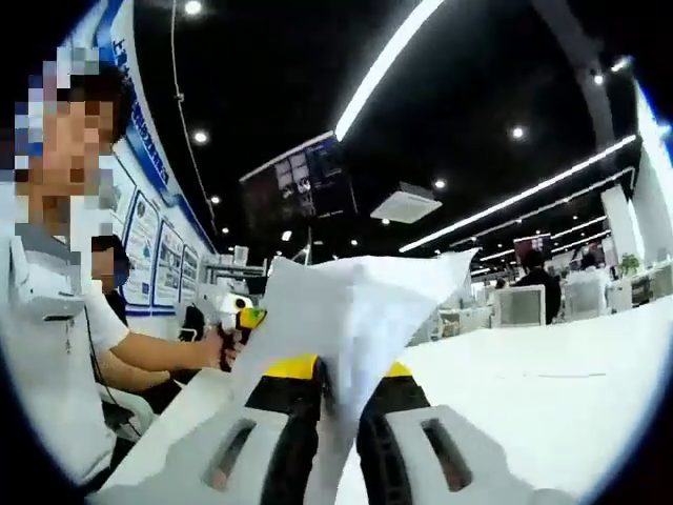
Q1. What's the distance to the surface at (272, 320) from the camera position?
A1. 26.0 cm

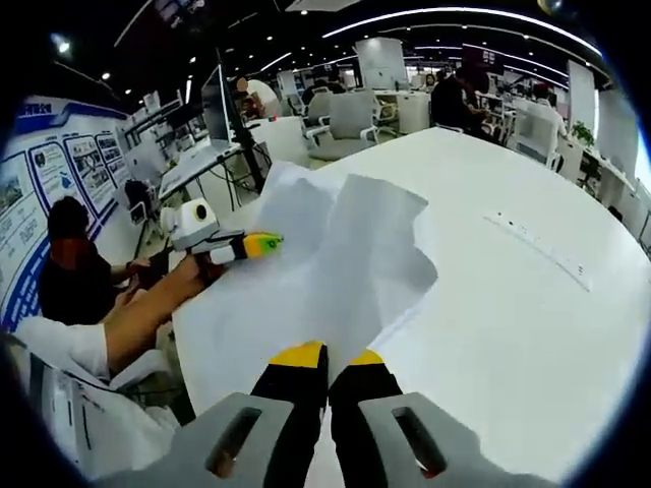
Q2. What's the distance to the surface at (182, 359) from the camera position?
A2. 23.3 cm

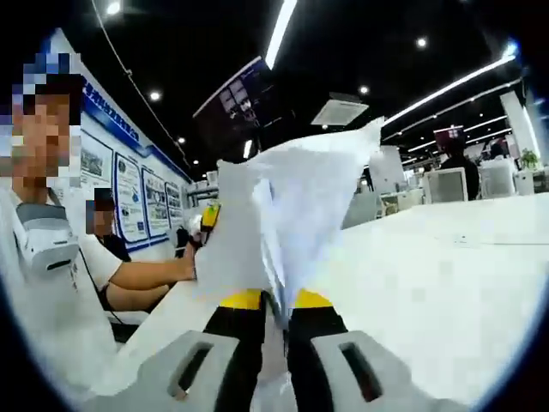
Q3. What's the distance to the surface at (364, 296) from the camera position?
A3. 18.8 cm

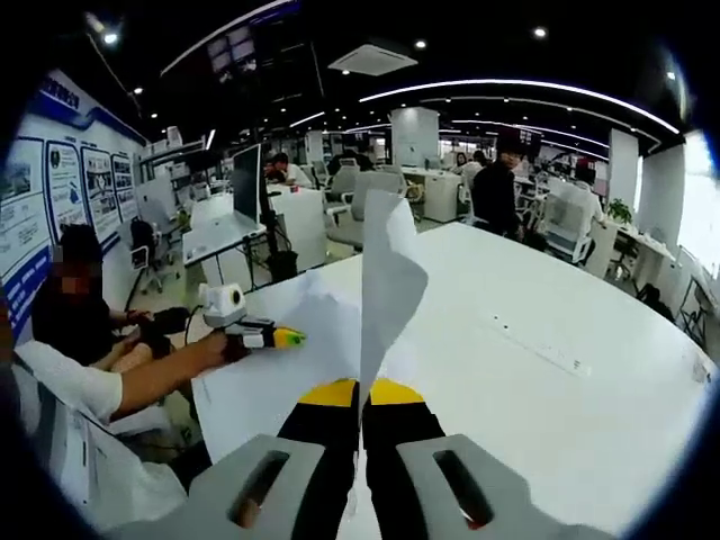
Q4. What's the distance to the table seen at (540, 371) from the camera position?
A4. 32.0 cm

